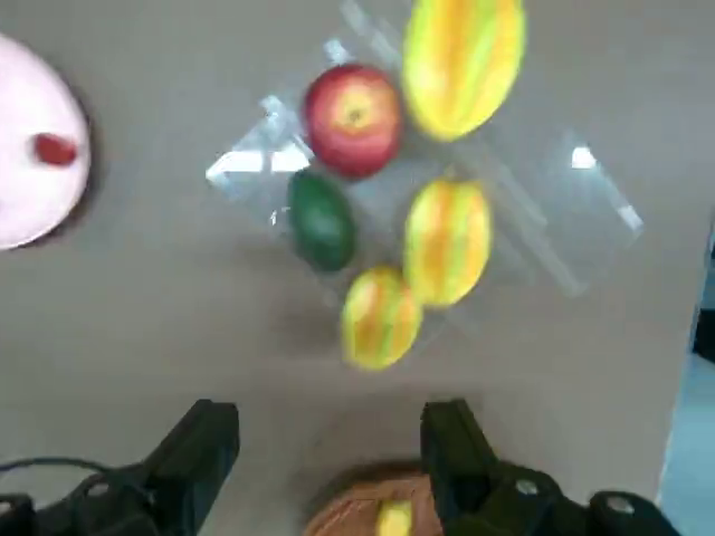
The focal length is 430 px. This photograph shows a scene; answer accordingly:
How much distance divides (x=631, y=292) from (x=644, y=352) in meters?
0.08

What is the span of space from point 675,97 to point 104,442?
0.76 metres

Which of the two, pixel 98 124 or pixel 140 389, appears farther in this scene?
pixel 140 389

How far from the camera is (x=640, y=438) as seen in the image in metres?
0.57

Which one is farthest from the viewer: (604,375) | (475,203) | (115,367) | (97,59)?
(604,375)

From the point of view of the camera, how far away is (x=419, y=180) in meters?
0.47

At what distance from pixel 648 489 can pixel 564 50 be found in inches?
22.75

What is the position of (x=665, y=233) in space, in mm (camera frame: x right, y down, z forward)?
(366, -47, 514)

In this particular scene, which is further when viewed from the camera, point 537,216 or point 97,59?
point 537,216

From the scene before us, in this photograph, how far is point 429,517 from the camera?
53.2 cm

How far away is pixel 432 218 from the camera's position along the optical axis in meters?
0.33

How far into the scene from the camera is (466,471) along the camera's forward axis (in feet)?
0.32

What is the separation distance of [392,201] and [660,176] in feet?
1.05

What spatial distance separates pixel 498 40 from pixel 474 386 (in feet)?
1.29

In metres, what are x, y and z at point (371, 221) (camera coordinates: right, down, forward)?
(0.011, -0.055, 0.471)

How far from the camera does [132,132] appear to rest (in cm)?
42.6

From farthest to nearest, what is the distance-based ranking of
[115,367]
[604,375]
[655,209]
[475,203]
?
[604,375] → [655,209] → [115,367] → [475,203]

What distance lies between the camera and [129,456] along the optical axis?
49.4cm

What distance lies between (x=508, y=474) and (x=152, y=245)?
17.32 inches

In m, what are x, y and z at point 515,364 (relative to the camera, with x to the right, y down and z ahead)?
(0.189, 0.113, 0.527)

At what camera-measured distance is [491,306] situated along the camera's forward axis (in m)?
0.51

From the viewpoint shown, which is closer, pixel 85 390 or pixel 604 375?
pixel 85 390

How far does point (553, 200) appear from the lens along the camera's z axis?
1.611 feet
